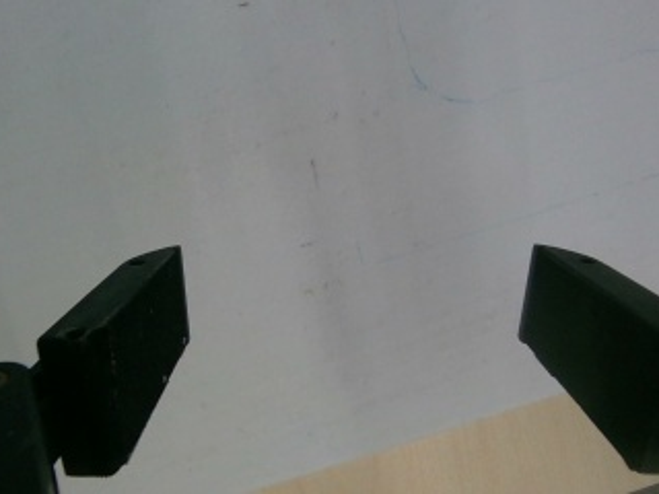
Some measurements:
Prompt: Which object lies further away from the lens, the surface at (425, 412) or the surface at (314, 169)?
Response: the surface at (425, 412)

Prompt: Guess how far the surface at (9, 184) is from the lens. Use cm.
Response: 22 centimetres

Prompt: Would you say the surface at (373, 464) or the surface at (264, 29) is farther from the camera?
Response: the surface at (373, 464)

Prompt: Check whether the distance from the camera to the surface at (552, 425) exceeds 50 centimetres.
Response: no

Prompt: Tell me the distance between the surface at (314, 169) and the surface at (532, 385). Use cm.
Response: 19 centimetres

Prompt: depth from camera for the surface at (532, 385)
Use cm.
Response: 29 centimetres

